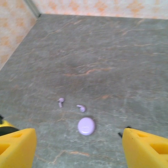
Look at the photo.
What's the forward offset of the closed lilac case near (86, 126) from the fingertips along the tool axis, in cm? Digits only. 21.8
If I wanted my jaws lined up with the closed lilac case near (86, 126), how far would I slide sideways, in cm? 2.1 to the right
